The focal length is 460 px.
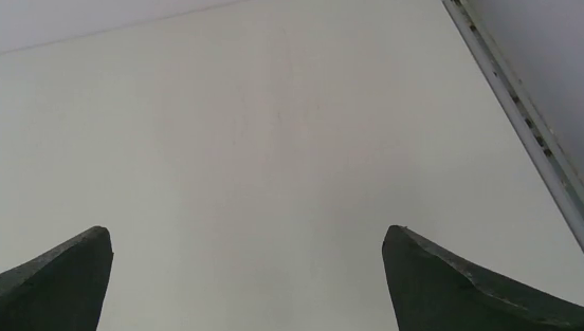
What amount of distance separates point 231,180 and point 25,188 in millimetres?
261

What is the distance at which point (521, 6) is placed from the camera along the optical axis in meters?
0.560

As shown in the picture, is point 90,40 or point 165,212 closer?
point 165,212

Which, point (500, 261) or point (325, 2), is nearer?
point (500, 261)

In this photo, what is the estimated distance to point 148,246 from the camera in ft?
1.514

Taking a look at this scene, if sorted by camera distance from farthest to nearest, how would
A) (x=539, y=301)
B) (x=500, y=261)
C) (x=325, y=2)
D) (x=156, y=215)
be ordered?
(x=325, y=2) > (x=156, y=215) > (x=500, y=261) > (x=539, y=301)

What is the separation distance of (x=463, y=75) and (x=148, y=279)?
1.390 feet

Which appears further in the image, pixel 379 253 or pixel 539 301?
pixel 379 253

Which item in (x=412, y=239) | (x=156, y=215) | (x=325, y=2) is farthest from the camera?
(x=325, y=2)

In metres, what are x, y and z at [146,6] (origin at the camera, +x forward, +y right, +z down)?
(0.700, -0.228, -0.248)

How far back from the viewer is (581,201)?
0.457 m

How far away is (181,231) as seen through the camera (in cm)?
46.9

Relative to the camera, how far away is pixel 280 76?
59.5 cm

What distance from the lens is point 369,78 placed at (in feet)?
1.879

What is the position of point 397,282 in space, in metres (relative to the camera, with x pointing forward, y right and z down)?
(0.137, 0.031, 0.035)

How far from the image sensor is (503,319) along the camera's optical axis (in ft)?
0.270

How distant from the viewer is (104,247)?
13.5 cm

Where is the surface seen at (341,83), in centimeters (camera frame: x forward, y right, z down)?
(57.4, 5.9, -10.1)

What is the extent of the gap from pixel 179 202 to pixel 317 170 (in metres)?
0.155

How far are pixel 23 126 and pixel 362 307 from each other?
509 millimetres

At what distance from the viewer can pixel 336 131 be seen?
1.726ft

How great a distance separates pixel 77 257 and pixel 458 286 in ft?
0.303

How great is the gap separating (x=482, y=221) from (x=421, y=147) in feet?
0.336
